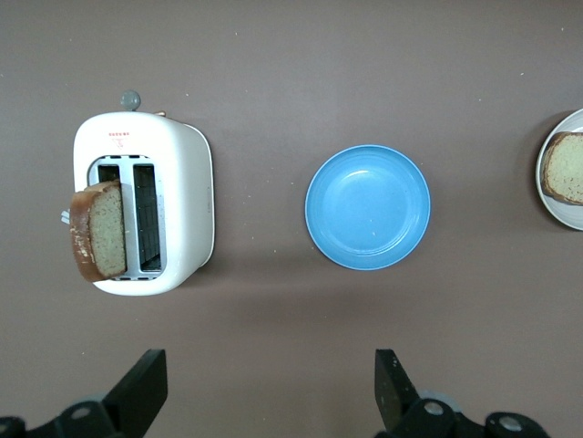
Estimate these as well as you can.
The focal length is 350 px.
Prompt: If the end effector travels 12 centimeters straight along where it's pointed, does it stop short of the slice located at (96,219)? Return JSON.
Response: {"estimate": true}

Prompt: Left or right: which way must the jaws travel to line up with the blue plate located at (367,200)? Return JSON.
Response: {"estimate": "right"}

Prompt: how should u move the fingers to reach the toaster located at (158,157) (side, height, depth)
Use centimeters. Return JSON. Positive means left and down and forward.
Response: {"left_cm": 14.8, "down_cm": -11.6, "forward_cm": 25.5}

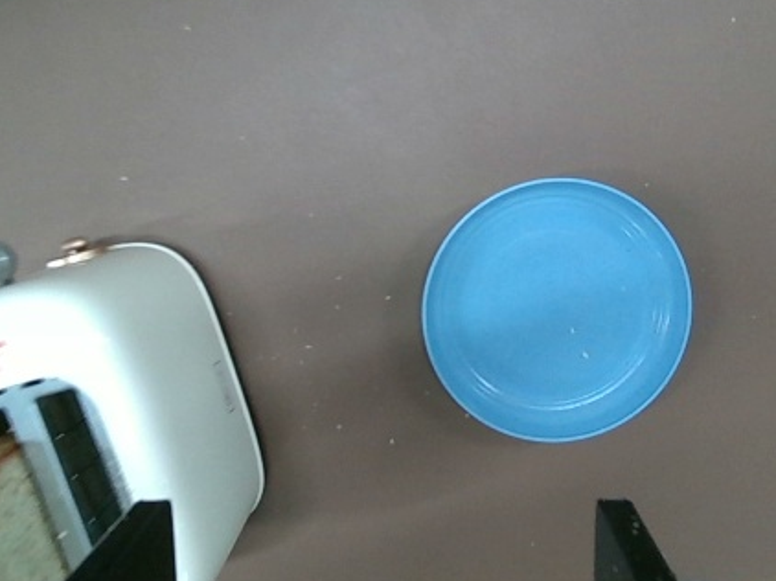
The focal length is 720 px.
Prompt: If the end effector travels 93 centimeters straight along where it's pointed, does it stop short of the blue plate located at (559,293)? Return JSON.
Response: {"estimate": false}

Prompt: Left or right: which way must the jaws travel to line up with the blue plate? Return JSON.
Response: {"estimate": "right"}

